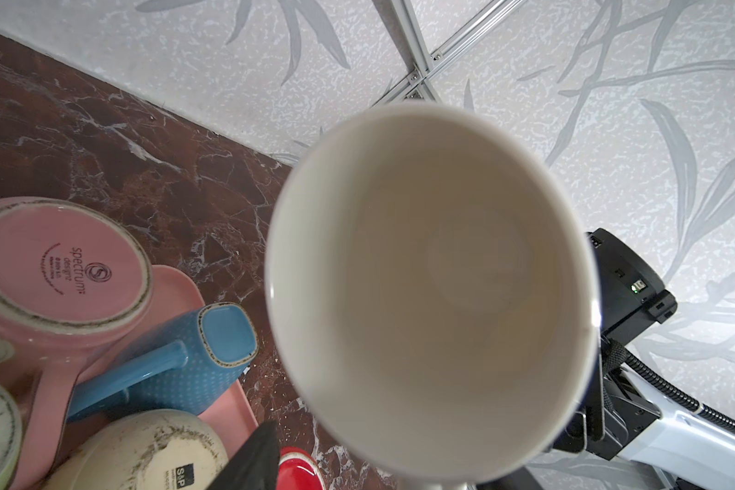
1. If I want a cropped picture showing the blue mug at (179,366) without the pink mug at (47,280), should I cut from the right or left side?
Left
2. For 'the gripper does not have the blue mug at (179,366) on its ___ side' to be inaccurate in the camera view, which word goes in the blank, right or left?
Left
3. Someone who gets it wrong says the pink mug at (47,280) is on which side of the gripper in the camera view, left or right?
Right
